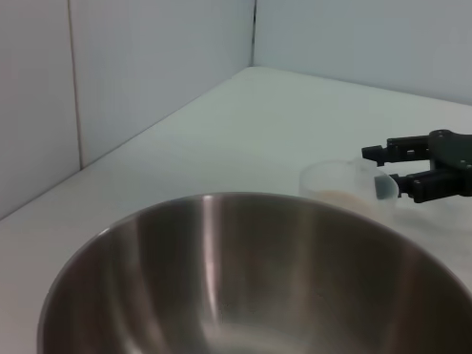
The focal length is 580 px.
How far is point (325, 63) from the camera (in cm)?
84.6
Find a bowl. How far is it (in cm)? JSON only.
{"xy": [257, 278], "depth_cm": 39.9}
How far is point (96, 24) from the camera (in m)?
0.564
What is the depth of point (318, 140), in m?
0.665
